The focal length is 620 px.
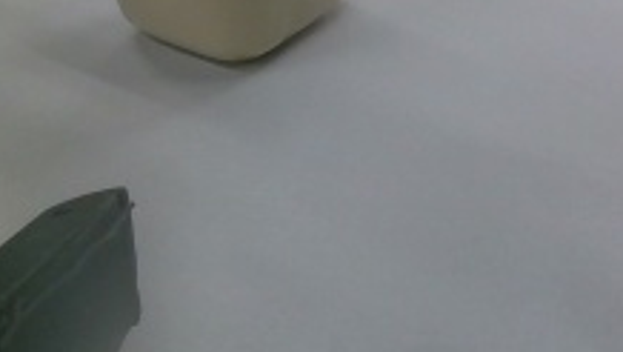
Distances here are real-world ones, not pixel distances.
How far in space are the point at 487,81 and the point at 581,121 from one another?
0.04 m

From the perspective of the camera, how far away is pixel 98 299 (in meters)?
0.08

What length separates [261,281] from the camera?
0.17 meters

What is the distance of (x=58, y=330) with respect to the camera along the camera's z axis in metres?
0.07

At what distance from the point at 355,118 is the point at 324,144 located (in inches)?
0.68

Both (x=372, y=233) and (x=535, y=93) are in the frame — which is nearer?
(x=372, y=233)

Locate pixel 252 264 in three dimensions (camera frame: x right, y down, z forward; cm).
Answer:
(-1.6, 2.5, 17.4)

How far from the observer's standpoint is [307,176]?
199 millimetres

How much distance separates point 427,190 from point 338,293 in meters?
0.05

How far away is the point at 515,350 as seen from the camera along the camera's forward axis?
146 millimetres

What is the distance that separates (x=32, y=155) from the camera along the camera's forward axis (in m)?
0.22

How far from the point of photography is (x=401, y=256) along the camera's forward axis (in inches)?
6.75

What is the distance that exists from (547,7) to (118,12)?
0.633 ft

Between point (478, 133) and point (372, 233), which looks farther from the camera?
point (478, 133)

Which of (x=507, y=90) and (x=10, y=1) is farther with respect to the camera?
(x=10, y=1)

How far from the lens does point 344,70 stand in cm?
24.2

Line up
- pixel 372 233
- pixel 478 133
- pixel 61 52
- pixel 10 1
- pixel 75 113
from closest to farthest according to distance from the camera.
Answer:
pixel 372 233
pixel 478 133
pixel 75 113
pixel 61 52
pixel 10 1

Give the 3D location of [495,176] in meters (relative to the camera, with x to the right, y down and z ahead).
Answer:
(0.058, 0.000, 0.190)

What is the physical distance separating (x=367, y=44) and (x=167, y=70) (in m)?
0.08

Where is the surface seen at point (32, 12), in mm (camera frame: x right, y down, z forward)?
(-131, -77, 299)

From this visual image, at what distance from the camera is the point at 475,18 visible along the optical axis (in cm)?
26.3

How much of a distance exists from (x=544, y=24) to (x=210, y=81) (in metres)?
0.14

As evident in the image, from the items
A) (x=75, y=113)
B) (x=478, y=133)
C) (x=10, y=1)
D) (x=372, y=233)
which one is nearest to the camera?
(x=372, y=233)
